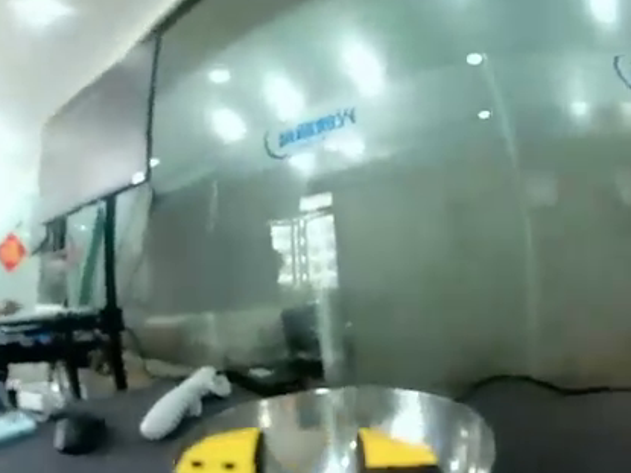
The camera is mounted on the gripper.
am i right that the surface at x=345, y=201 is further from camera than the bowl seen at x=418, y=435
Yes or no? yes
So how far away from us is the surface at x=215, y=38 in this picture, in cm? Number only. 95.6
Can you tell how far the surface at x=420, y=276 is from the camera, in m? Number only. 0.561
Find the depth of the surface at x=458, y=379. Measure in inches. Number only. 19.6
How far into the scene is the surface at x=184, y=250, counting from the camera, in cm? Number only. 91.3
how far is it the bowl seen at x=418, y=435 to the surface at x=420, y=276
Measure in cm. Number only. 38.2
